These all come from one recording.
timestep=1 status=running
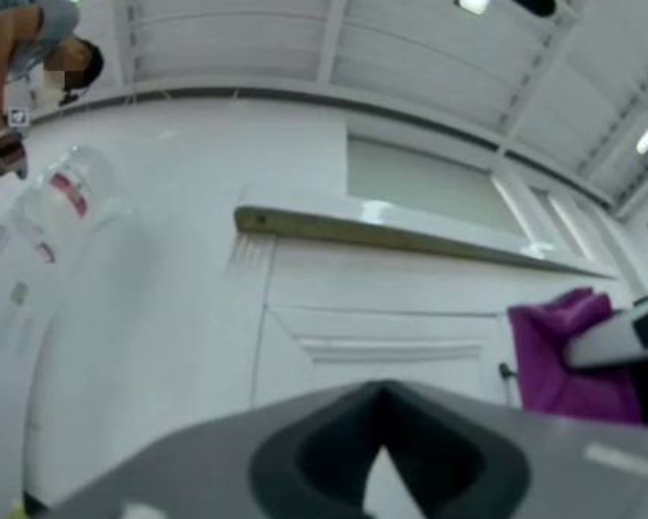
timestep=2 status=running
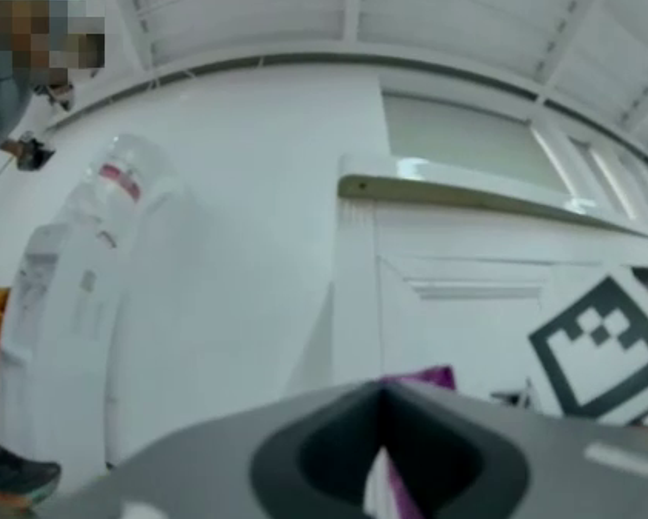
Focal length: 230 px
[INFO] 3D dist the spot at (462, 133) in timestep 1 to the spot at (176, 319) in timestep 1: 2.66 m
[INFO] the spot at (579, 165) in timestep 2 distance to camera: 1.05 m
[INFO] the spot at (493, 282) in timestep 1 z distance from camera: 0.28 m
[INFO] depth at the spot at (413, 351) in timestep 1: 0.22 m
